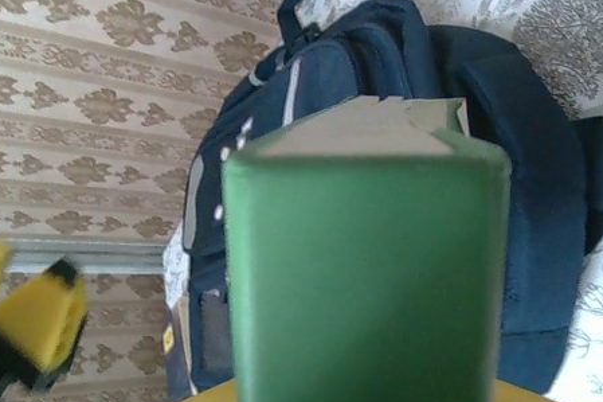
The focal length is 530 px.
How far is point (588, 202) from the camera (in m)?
0.268
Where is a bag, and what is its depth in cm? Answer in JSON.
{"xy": [379, 50], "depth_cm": 33.2}
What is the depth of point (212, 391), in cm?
7.6
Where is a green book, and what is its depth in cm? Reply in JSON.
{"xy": [367, 209], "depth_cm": 4.7}
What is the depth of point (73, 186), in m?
0.800
